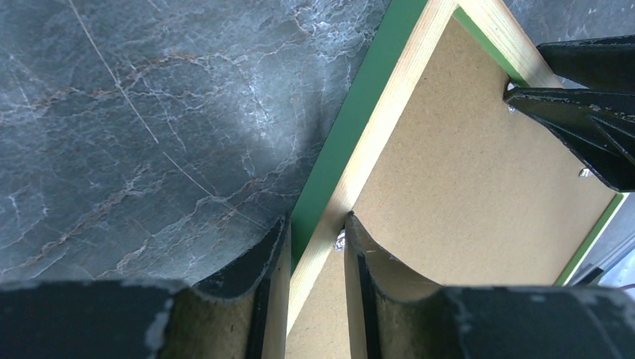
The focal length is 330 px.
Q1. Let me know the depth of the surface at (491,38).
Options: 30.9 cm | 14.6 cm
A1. 14.6 cm

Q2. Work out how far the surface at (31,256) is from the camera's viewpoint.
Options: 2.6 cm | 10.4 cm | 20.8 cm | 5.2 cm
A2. 10.4 cm

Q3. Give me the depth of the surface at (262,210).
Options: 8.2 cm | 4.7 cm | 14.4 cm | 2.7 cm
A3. 14.4 cm

